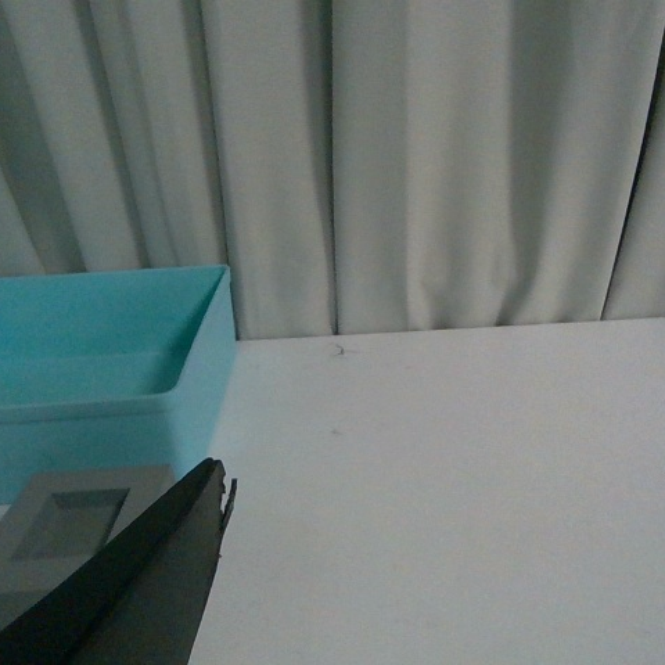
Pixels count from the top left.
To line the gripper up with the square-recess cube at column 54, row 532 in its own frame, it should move 21.1 centimetres to the left and 20.4 centimetres down.
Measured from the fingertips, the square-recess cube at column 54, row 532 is 33.3 centimetres away.
